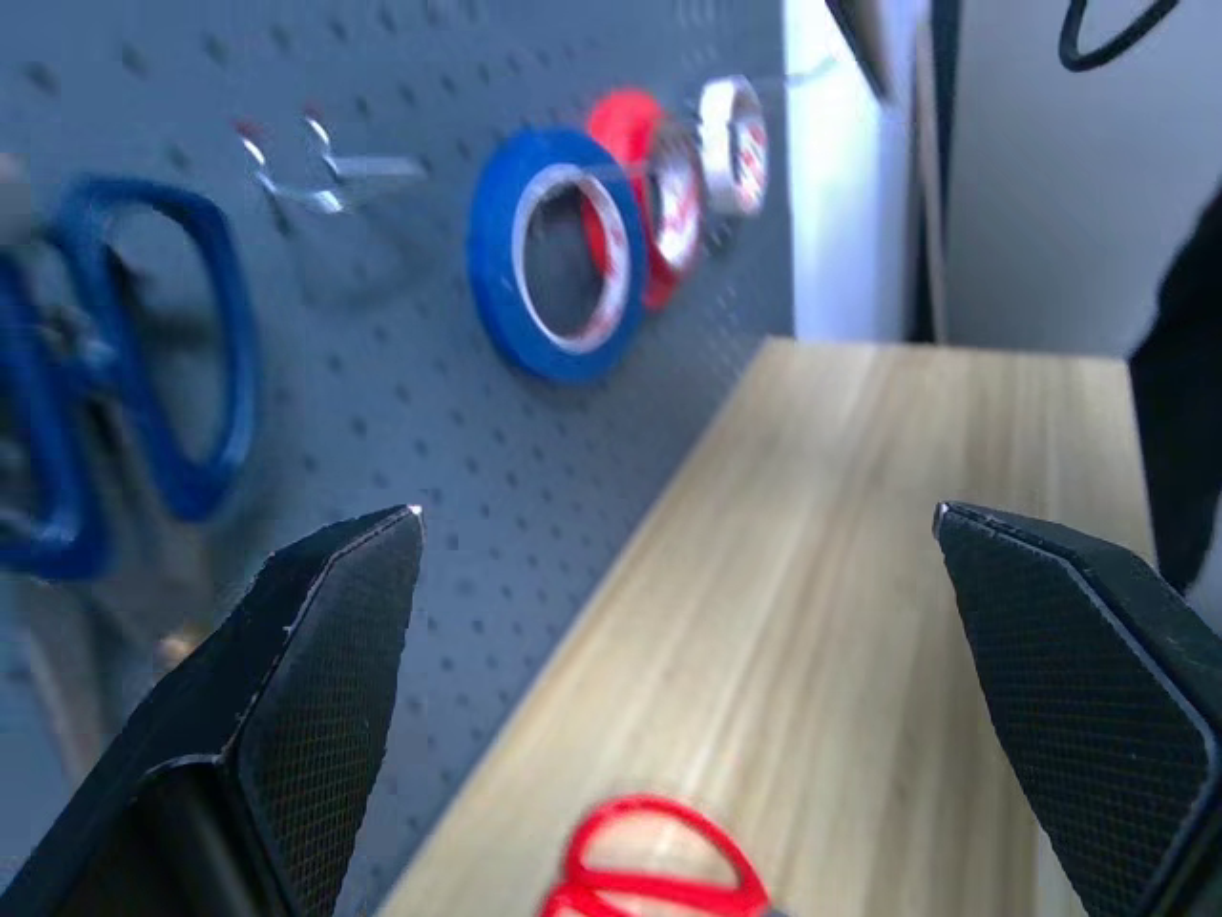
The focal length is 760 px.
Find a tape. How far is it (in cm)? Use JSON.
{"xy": [537, 163], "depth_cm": 30.4}
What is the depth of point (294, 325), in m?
0.227
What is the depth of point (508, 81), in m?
0.307
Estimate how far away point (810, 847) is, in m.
0.301
